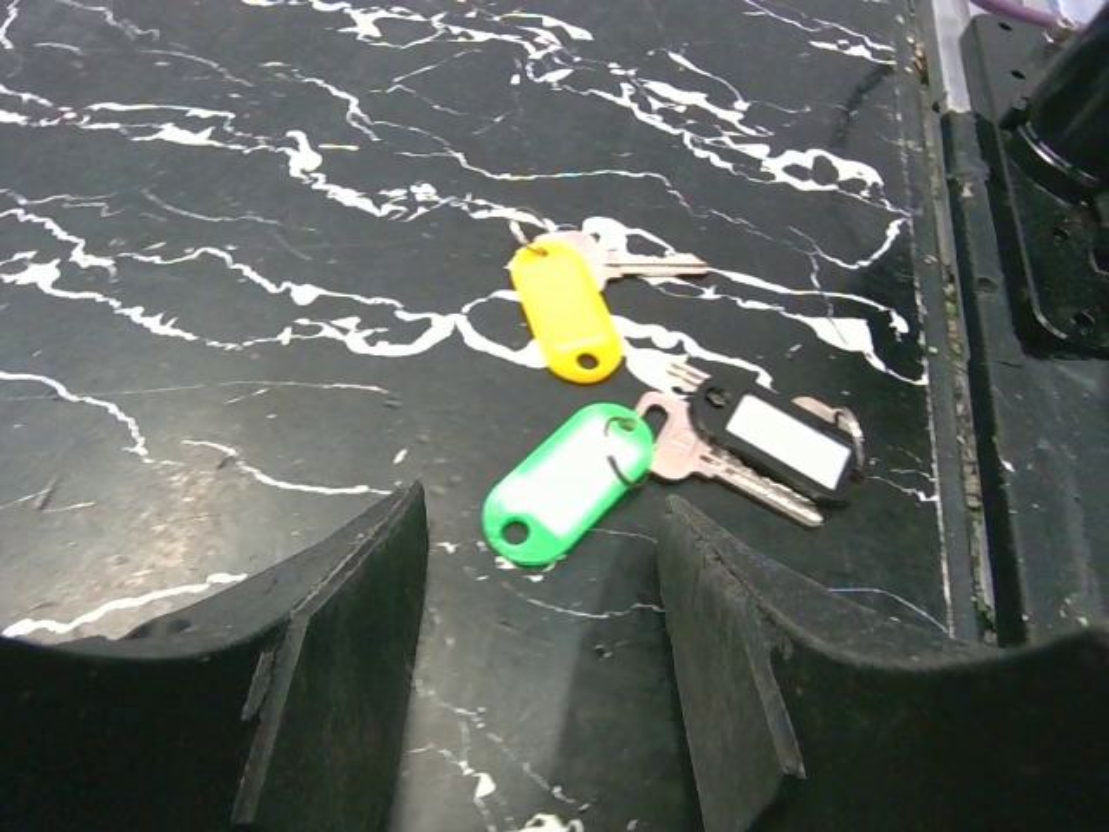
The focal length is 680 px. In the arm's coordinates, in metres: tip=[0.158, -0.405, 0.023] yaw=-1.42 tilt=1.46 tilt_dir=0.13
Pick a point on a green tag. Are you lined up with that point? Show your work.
Green tag: at (541, 510)
Spot straight below the gripper: (530, 518)
Offset right in the picture ≈ 0.002 m
Offset up in the picture ≈ 0.002 m
Picture right, in the arm's axes = (cos(yaw), sin(yaw)) = (cos(-1.42), sin(-1.42)) = (0.150, -0.989)
Picture up, in the arm's axes = (-sin(yaw), cos(yaw)) = (0.989, 0.150)
Move = offset right × picture right + offset up × picture up = 0.002 × (0.150, -0.989) + 0.002 × (0.989, 0.150) = (0.002, -0.002) m
Goal = tip + move = (0.158, -0.405) + (0.002, -0.002) = (0.160, -0.407) m
Length of the move = √(0.002² + (-0.002)²) = 0.003 m
Lined up (within 0.02 m)? 0.003 < 0.02, so yes
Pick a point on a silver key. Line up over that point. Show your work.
Silver key: at (683, 455)
Spot straight below the gripper: (530, 518)
Offset right in the picture ≈ 0.039 m
Offset up in the picture ≈ 0.020 m
Picture right, in the arm's axes = (cos(yaw), sin(yaw)) = (cos(-1.42), sin(-1.42)) = (0.150, -0.989)
Picture up, in the arm's axes = (-sin(yaw), cos(yaw)) = (0.989, 0.150)
Move = offset right × picture right + offset up × picture up = 0.039 × (0.150, -0.989) + 0.020 × (0.989, 0.150) = (0.026, -0.036) m
Goal = tip + move = (0.158, -0.405) + (0.026, -0.036) = (0.184, -0.441) m
Length of the move = √(0.026² + (-0.036)²) = 0.044 m
Lined up before moving (within 0.02 m)? 0.044 ≥ 0.02, so no
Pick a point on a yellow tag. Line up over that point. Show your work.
Yellow tag: at (572, 325)
Spot straight below the gripper: (530, 518)
Offset right in the picture ≈ 0.010 m
Offset up in the picture ≈ 0.057 m
Picture right, in the arm's axes = (cos(yaw), sin(yaw)) = (cos(-1.42), sin(-1.42)) = (0.150, -0.989)
Picture up, in the arm's axes = (-sin(yaw), cos(yaw)) = (0.989, 0.150)
Move = offset right × picture right + offset up × picture up = 0.010 × (0.150, -0.989) + 0.057 × (0.989, 0.150) = (0.058, -0.001) m
Goal = tip + move = (0.158, -0.405) + (0.058, -0.001) = (0.216, -0.406) m
Length of the move = √(0.058² + (-0.001)²) = 0.058 m
Lined up before moving (within 0.02 m)? 0.058 ≥ 0.02, so no
